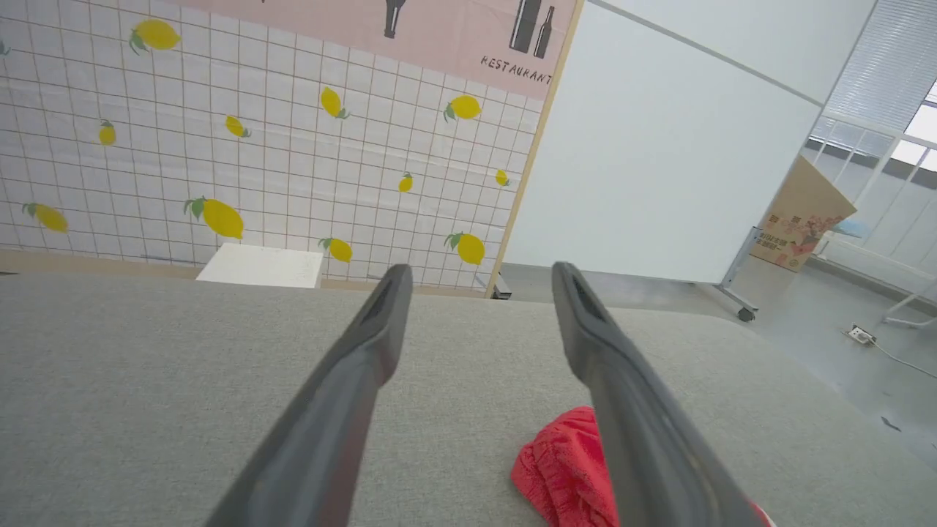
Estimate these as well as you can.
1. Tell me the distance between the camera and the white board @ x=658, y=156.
Close to 114.9 cm.
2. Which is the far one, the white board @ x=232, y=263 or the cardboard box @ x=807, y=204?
The farther one is the cardboard box.
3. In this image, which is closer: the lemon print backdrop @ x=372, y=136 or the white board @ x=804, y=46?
The lemon print backdrop is closer to the camera.
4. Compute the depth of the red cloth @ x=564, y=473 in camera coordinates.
That's 21.8 cm.
